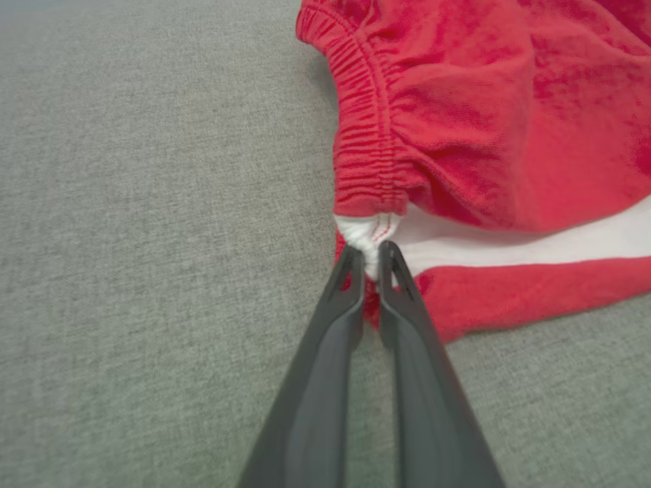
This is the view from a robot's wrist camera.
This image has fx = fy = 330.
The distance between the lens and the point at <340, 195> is 9.9 centimetres.
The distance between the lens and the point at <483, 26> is 9.7 centimetres.
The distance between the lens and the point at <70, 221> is 12.9 centimetres.
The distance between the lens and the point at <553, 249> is 11.6 centimetres.
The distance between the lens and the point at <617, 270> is 10.9 centimetres.
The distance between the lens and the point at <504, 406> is 9.3 centimetres.
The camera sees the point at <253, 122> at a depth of 15.7 centimetres.
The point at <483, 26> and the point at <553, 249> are 8.2 centimetres apart.
